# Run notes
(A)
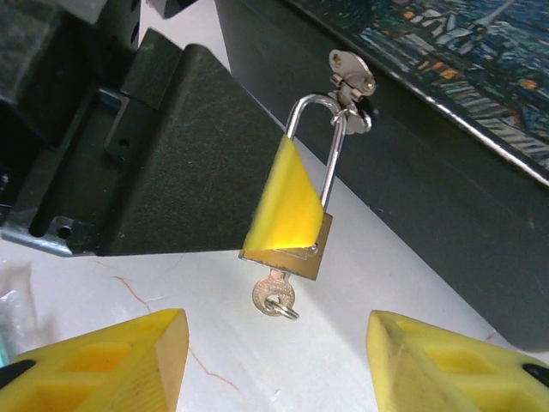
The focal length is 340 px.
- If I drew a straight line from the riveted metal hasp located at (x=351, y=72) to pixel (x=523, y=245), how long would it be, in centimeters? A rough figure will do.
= 7
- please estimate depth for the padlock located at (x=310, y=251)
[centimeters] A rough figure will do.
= 12
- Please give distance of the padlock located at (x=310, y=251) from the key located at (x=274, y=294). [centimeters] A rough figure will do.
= 2
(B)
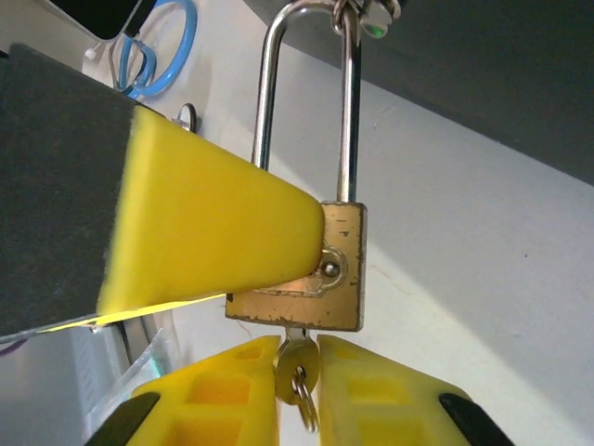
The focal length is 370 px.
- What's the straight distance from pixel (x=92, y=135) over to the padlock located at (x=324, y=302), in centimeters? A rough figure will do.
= 5
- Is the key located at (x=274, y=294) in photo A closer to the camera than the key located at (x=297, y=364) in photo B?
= no
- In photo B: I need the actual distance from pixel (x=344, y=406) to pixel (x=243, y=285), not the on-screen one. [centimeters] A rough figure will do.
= 3
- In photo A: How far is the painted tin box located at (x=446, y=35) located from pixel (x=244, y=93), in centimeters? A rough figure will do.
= 7
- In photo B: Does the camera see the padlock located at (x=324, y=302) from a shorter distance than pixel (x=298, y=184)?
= yes
